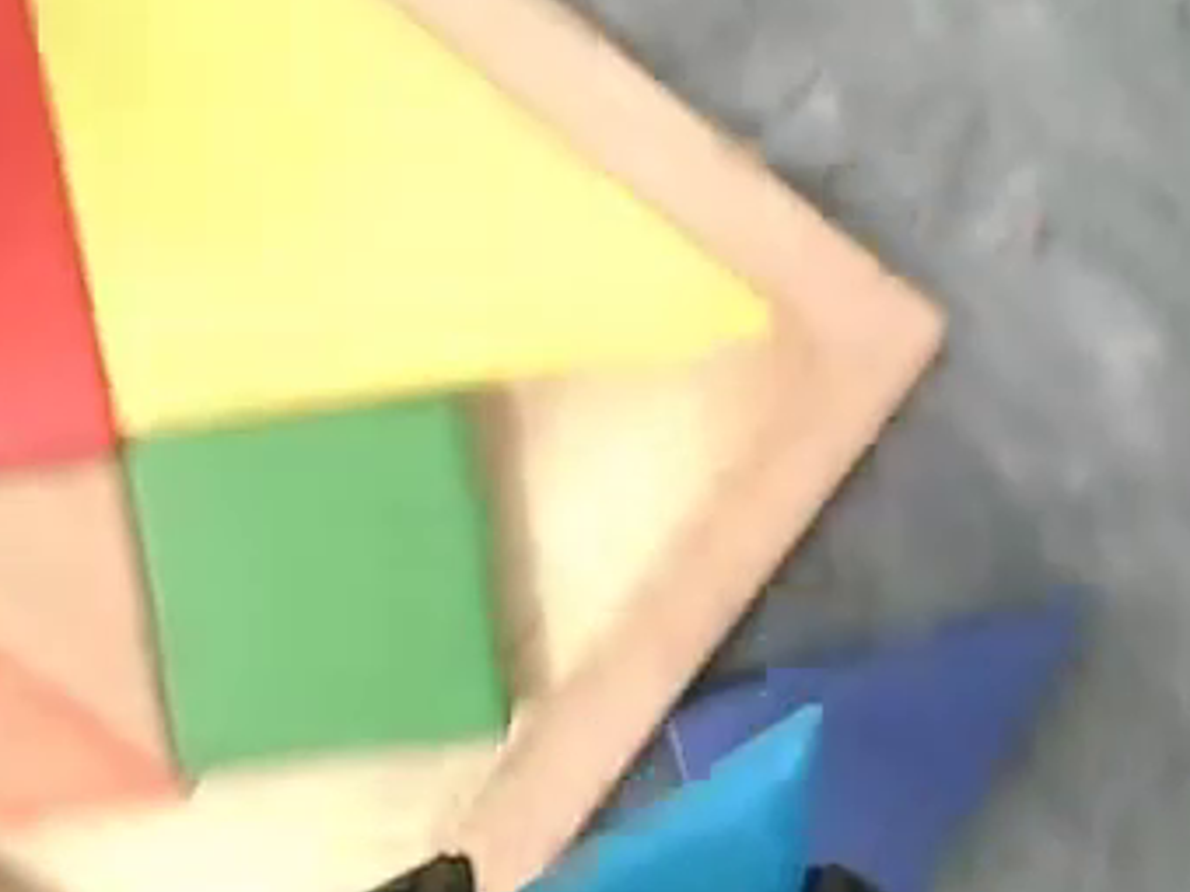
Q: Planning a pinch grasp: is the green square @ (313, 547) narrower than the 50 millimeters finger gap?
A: Yes.
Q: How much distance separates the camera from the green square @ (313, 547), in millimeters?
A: 166 millimeters.
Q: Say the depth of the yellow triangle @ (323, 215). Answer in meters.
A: 0.160 meters.
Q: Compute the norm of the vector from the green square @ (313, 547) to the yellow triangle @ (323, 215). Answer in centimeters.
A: 3.4 centimeters.
